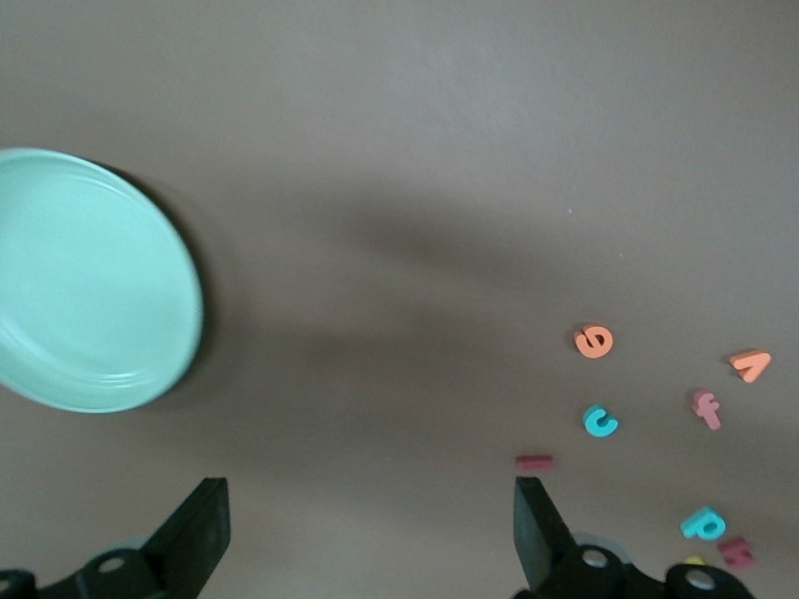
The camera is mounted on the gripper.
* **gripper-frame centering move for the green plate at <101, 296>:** left 9 in / up 2 in
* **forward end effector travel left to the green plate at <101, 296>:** 8 in
